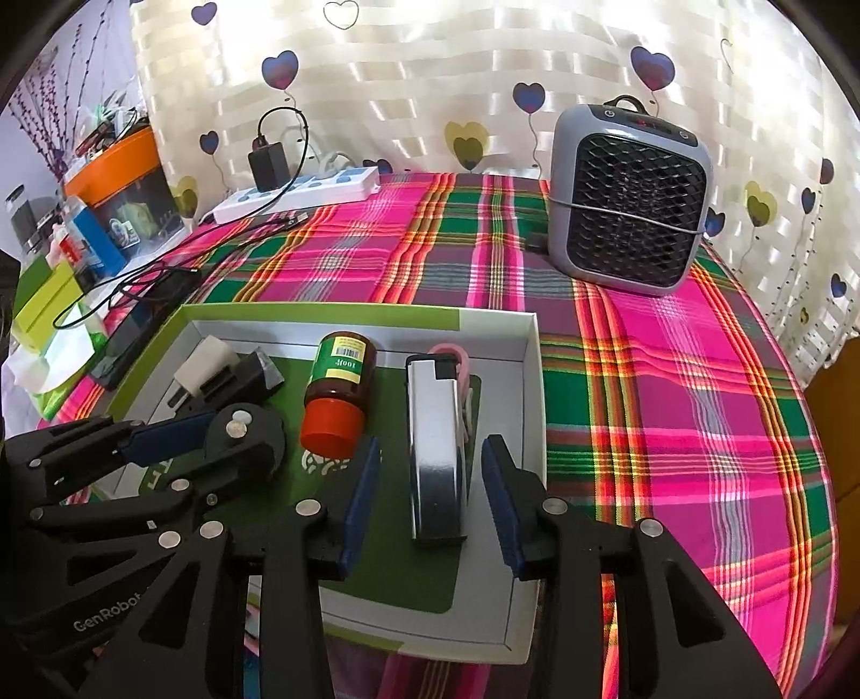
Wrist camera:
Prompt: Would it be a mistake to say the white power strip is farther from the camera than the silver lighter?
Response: no

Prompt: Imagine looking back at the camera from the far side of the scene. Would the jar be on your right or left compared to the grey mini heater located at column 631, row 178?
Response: right

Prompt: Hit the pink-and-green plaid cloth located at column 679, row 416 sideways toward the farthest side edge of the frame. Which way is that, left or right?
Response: left

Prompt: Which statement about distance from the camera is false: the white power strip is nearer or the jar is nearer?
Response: the white power strip is nearer

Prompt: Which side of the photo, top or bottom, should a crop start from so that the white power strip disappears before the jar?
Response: top

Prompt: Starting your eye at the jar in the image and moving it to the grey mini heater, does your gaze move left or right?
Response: right

